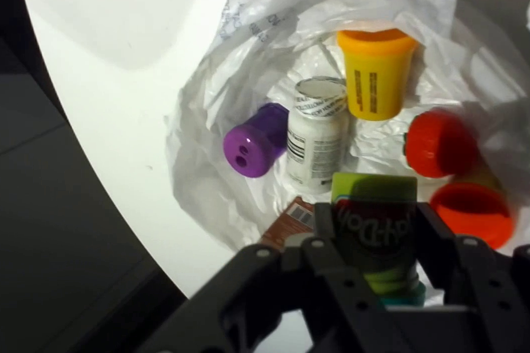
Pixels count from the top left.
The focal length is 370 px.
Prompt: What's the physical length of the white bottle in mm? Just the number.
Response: 91

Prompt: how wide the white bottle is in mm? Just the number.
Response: 45

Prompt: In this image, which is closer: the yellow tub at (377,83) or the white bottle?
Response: yellow tub

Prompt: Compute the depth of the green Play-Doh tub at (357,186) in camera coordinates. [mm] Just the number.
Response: 159

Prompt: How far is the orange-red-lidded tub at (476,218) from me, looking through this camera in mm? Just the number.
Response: 229

